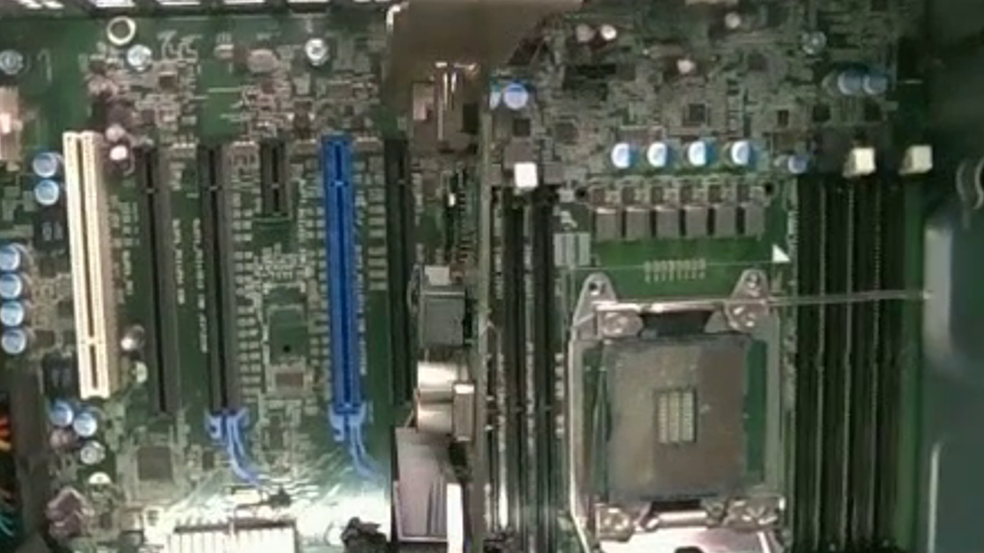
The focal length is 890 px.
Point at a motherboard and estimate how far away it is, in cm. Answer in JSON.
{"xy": [654, 219], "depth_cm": 30.0}
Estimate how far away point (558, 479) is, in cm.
31.1
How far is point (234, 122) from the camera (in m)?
0.29
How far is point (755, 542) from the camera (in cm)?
30.8
